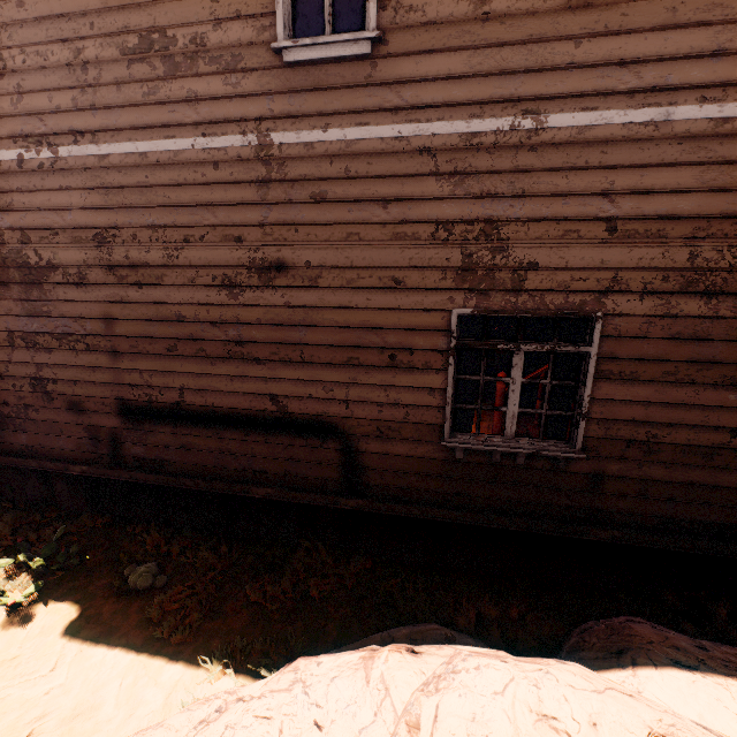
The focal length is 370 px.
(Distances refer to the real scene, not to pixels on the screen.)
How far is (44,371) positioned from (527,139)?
21.2 ft

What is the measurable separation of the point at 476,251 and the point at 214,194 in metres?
2.85

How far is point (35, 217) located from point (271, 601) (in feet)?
17.8

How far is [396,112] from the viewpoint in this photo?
3.48m

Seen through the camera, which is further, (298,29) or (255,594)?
(298,29)

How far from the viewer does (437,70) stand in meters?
3.32

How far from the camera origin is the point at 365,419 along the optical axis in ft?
14.2

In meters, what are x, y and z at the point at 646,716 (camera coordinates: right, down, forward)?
(1.34, 1.67, 1.77)

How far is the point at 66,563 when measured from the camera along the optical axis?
4.73 meters

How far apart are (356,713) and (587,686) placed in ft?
4.47

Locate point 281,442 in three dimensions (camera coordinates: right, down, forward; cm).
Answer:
(-109, 93, 460)

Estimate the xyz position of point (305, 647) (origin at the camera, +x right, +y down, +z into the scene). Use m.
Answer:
(-0.64, 2.86, 3.77)

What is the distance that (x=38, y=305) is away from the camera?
4.80 m

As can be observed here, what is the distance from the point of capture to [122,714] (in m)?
3.20

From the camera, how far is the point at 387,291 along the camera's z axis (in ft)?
12.8

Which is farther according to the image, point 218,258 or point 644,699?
point 218,258

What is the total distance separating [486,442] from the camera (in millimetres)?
4062

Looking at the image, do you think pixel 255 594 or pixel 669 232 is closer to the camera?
pixel 669 232

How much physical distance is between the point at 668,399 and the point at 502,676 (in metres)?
3.09

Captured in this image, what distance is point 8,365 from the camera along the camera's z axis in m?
5.15

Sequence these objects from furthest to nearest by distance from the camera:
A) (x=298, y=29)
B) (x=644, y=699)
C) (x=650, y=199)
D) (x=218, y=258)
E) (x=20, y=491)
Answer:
(x=298, y=29) > (x=20, y=491) > (x=218, y=258) > (x=650, y=199) > (x=644, y=699)

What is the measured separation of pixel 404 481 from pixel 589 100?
163 inches

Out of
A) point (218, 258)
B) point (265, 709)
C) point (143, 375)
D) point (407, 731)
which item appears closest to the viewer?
point (407, 731)
